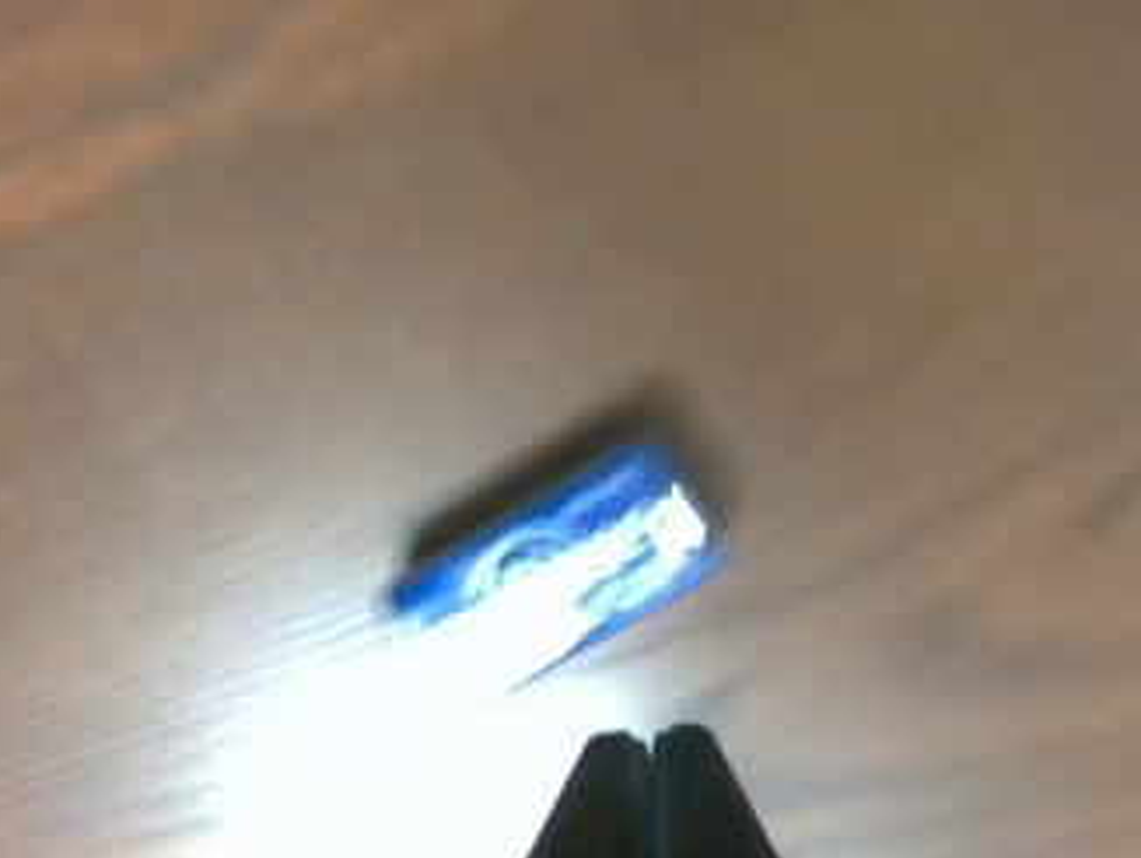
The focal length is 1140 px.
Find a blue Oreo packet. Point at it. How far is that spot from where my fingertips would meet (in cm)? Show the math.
Where the fingertips would meet: pixel (631, 815), depth: about 9.5 cm
Blue Oreo packet: pixel (600, 548), depth: about 27.7 cm
Forward = object depth - fingertip depth = 27.7 - 9.5 = 18.2 cm
Right of the fingertips: about -0.8 cm
Down from the fingertips: about 0.2 cm
Distance = sqrt(forward^2 + right^2 + down^2) = sqrt(18.2^2 + (-0.8)^2 + 0.2^2) = 18.2 cm
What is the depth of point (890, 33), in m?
0.27
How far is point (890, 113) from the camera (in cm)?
27.3
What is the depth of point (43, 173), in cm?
28.1
